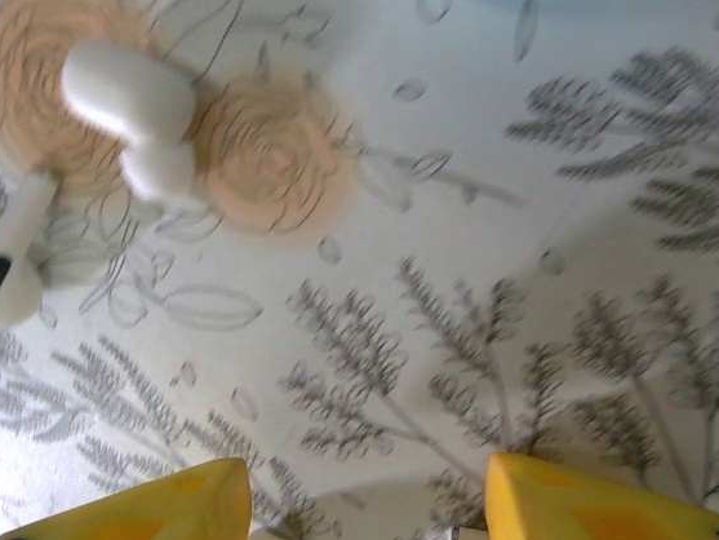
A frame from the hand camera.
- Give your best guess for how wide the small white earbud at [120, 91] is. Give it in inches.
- I'd say 0.6 inches.
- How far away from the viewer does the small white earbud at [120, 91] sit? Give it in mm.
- 79 millimetres or so.
